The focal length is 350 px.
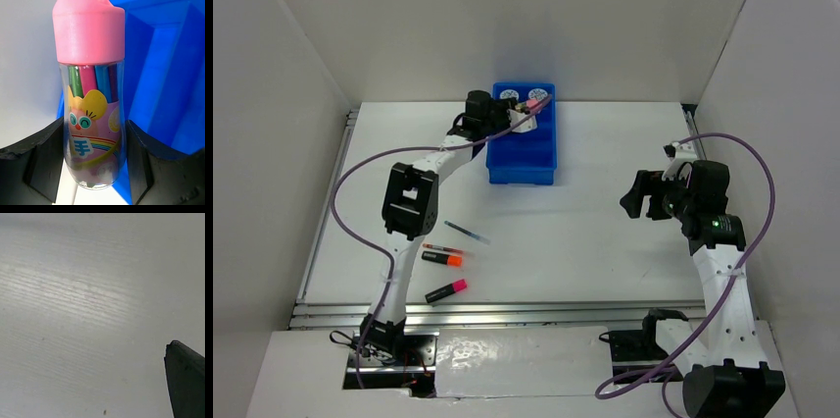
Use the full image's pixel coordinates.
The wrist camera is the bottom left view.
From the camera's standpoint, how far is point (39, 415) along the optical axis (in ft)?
1.227

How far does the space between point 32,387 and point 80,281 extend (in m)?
0.128

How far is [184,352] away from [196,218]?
0.831 ft

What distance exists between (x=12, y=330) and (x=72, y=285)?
86 mm

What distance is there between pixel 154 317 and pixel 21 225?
0.185 meters

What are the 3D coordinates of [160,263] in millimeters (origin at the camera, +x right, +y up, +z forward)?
(58, 53, 351)

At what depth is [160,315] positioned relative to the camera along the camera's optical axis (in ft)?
1.143

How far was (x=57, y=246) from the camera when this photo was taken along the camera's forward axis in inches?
14.92

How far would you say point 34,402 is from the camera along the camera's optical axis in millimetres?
376

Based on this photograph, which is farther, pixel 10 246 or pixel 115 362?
pixel 10 246

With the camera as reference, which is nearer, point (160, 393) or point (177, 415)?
point (177, 415)

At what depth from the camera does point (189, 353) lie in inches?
4.93

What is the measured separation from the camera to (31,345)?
1.248 ft

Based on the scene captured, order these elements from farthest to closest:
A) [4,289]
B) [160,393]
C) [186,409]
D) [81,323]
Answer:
[4,289] > [81,323] > [160,393] > [186,409]

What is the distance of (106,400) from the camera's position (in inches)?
14.06

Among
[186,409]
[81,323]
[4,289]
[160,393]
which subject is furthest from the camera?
[4,289]

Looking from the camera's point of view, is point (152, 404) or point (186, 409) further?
point (152, 404)

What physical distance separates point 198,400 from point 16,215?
346 millimetres

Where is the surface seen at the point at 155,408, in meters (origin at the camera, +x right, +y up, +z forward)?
(0.052, -0.092, 0.345)

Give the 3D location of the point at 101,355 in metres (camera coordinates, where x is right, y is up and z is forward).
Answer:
(-0.002, -0.041, 0.361)

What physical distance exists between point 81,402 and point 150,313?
0.385ft

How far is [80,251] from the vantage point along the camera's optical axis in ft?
1.222

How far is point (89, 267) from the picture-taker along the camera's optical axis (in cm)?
36.9
